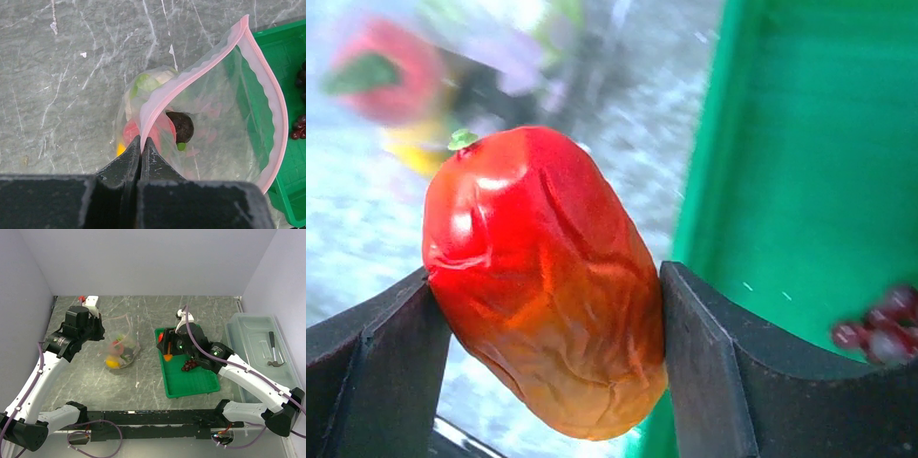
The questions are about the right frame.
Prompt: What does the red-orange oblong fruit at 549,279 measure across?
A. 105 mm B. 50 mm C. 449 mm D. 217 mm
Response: B.

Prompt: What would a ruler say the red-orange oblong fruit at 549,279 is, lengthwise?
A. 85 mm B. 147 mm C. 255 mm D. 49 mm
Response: A.

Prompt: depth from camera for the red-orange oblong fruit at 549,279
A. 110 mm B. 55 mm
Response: A.

